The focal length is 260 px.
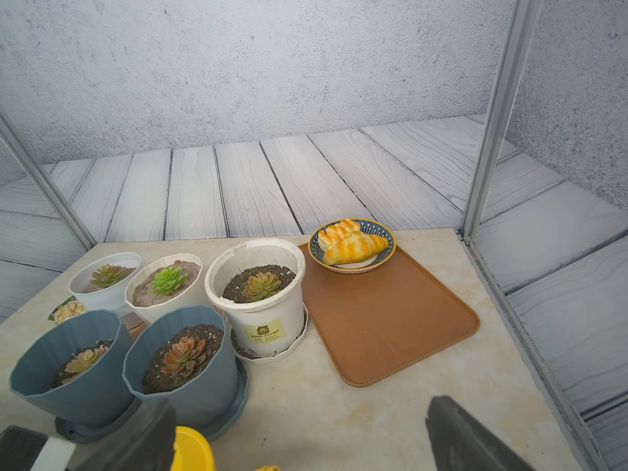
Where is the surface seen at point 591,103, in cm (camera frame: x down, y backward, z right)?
(-17.7, -40.9, 39.9)

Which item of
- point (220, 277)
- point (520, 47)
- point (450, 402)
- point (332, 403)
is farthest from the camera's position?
point (520, 47)

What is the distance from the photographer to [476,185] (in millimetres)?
629

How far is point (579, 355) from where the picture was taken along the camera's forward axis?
38.6cm

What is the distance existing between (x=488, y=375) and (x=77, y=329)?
654 mm

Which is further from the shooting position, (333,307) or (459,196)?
(459,196)

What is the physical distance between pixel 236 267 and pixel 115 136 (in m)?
0.552

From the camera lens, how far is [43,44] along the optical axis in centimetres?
60.9

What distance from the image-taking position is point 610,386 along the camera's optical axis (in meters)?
0.342

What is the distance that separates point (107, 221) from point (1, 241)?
0.237m

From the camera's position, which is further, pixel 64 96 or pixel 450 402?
pixel 64 96

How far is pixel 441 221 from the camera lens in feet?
2.279

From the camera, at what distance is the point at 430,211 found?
68.5 centimetres

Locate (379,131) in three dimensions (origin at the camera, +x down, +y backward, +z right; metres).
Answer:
(-0.217, -0.619, 0.148)

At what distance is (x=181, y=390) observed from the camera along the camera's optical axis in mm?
295

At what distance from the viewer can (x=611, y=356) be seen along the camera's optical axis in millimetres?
348

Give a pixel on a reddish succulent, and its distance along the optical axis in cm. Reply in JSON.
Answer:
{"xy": [184, 354], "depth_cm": 35.0}

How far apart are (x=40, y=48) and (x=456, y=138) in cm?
96.9
